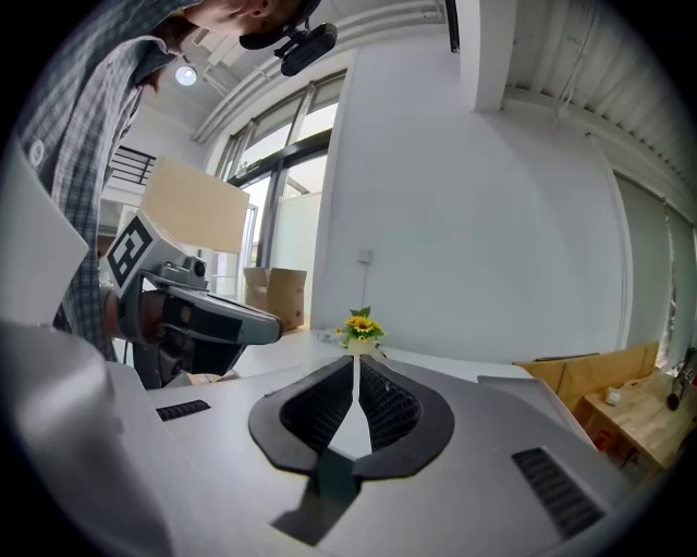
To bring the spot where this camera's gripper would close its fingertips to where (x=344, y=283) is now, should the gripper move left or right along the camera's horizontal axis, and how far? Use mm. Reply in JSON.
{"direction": "left", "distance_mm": 51}

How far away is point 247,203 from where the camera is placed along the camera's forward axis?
4.960ft

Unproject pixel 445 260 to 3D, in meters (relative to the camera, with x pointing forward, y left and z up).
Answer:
(0.818, -0.499, 0.086)

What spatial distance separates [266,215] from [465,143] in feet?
6.751

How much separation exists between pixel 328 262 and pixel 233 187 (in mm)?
1333

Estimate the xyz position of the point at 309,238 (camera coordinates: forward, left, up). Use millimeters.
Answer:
(1586, 437, 376)

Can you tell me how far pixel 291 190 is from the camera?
197.3 cm

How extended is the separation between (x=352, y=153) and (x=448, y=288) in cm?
117.1

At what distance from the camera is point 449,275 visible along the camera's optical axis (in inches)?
31.81

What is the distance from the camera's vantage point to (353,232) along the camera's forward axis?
1.057 m

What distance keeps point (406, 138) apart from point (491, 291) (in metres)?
1.125

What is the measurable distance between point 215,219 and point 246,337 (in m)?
1.752

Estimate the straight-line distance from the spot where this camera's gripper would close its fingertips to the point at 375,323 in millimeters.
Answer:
667

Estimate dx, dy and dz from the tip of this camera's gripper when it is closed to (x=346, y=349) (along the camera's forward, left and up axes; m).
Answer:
(0.646, 0.026, -0.302)

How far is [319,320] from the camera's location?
110.7 cm

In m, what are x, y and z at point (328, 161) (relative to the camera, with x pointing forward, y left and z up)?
(1.161, 0.204, 0.929)

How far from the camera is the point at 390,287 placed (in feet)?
3.081

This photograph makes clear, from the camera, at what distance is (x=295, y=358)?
61.0 centimetres

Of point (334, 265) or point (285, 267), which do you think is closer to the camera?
point (334, 265)

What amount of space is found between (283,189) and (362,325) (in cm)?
198.8

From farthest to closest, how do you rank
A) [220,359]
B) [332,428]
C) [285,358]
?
[285,358]
[220,359]
[332,428]

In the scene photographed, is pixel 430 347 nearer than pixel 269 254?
Yes

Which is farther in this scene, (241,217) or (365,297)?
(241,217)

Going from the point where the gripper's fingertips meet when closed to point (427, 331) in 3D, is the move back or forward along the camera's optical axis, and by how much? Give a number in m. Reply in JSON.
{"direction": "forward", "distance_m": 0.724}

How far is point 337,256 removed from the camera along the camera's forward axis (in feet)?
3.597

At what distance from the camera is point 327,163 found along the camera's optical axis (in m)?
1.161

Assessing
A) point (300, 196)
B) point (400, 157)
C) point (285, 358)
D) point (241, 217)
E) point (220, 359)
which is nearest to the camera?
point (220, 359)
